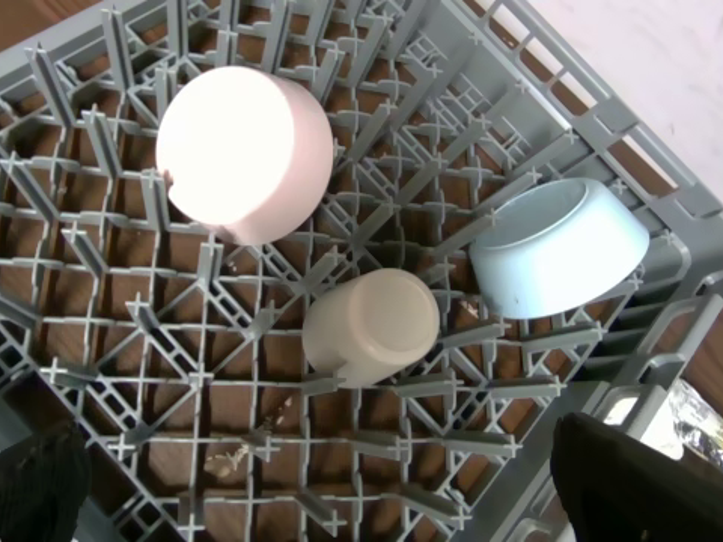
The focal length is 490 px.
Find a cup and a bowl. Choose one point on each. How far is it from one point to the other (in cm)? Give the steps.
Cup: pixel (371, 325), depth ≈ 27.4 cm
Bowl: pixel (565, 243), depth ≈ 30.1 cm
Gap across the image ≈ 13.2 cm
Depth gap = 30.1 - 27.4 = 2.7 cm
Total distance = sqrt(gap across the image^2 + depth gap^2) = sqrt(13.2^2 + 2.7^2) = 13.5 cm
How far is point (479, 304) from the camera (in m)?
0.39
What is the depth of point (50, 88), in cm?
32.8
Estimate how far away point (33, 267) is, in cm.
32.4
